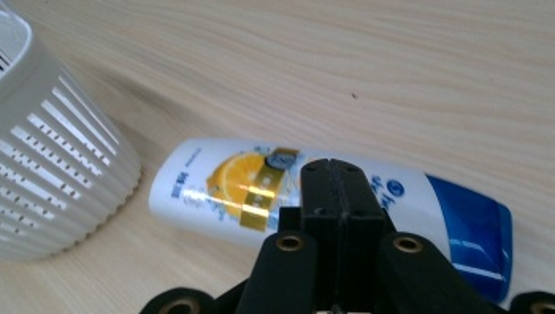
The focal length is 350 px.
am i right that the white tube seen at column 221, row 189 is further from camera than the spot at column 116, row 264
Reply YES or NO. NO
Of the spot at column 514, row 135 and the spot at column 360, row 205, which lies nearer to the camera? spot at column 360, row 205
Now determine: the spot at column 203, row 10 or the spot at column 259, row 168, which is farther from the camera? spot at column 203, row 10
The spot at column 267, row 138 is how far from the camera, in cm? No need to be exact. Just the number. 23
Let me know the depth of the spot at column 62, row 254. [cm] No need to be exact. Just the number. 21
